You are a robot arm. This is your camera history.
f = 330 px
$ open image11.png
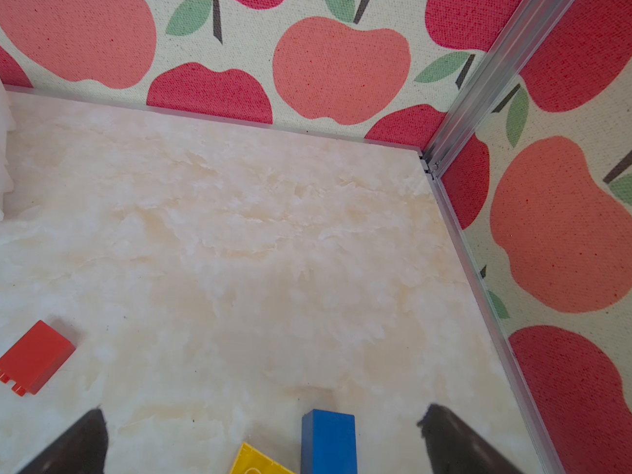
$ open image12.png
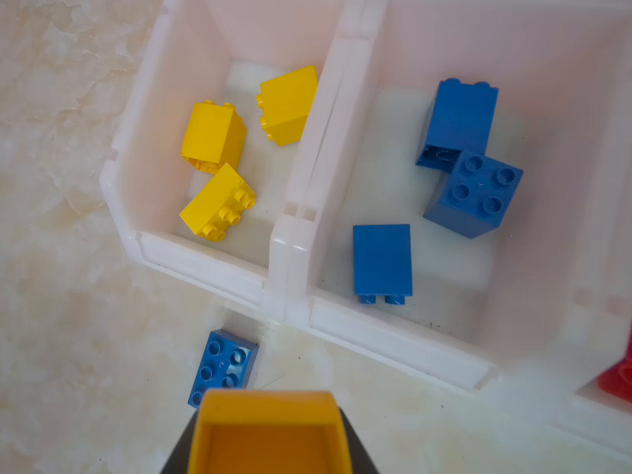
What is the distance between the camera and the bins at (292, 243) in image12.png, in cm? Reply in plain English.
The bins at (292, 243) in image12.png lies at roughly 15.8 centimetres from the camera.
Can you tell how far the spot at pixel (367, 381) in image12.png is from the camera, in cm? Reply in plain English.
The z-distance from the camera to the spot at pixel (367, 381) in image12.png is 22.0 centimetres.
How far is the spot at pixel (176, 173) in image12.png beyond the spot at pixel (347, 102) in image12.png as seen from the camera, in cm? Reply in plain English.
The camera's distance to the spot at pixel (176, 173) in image12.png is greater than its distance to the spot at pixel (347, 102) in image12.png by 6.3 centimetres.
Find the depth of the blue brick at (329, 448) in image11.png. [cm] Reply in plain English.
The distance between the lens and the blue brick at (329, 448) in image11.png is 23.2 centimetres.
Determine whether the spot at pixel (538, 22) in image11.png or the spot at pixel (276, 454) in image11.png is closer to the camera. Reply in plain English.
Comparing the spot at pixel (538, 22) in image11.png and the spot at pixel (276, 454) in image11.png, the smaller distance from the camera belongs to the spot at pixel (276, 454) in image11.png.
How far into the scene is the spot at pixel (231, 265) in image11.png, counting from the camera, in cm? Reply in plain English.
The distance from the camera to the spot at pixel (231, 265) in image11.png is 32.1 centimetres.
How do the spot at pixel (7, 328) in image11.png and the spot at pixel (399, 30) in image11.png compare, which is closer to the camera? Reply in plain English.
Between the spot at pixel (399, 30) in image11.png and the spot at pixel (7, 328) in image11.png, the nearer to the camera turns out to be the spot at pixel (7, 328) in image11.png.
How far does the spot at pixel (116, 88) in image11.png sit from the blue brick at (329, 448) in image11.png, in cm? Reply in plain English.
In the real scene, the blue brick at (329, 448) in image11.png and the spot at pixel (116, 88) in image11.png are separated by 48.2 centimetres, point to point.
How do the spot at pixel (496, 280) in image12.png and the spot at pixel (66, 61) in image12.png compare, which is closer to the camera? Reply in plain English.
Of the spot at pixel (496, 280) in image12.png and the spot at pixel (66, 61) in image12.png, nearest the camera position is the spot at pixel (496, 280) in image12.png.
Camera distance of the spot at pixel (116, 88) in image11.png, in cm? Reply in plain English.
The picture puts the spot at pixel (116, 88) in image11.png at a depth of 42.2 centimetres.
